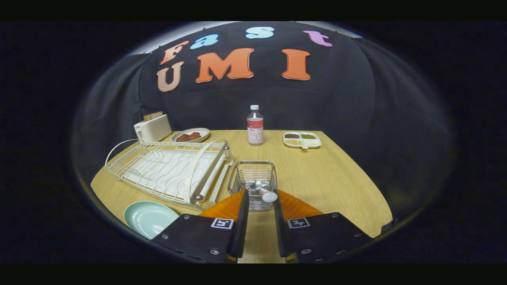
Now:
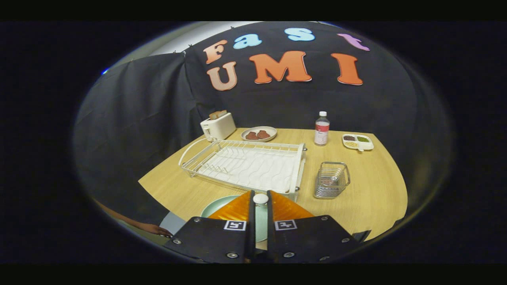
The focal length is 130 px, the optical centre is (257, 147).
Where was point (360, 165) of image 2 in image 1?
[305, 165]
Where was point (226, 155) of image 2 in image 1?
[151, 159]
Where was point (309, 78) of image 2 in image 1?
[251, 75]
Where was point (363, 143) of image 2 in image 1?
[307, 141]
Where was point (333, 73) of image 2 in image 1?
[279, 68]
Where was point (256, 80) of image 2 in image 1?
[197, 80]
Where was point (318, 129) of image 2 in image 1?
[249, 125]
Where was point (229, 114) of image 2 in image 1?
[164, 116]
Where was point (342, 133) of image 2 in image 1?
[284, 132]
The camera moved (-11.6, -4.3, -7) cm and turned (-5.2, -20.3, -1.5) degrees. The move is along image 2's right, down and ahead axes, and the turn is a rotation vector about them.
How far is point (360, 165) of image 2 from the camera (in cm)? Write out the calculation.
In image 1: (305, 165)
Lens distortion: too large to triangulate
Estimated depth ≈ 38.4 cm
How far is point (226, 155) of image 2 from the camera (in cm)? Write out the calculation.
In image 1: (151, 159)
Lens distortion: too large to triangulate
Estimated depth ≈ 60.8 cm
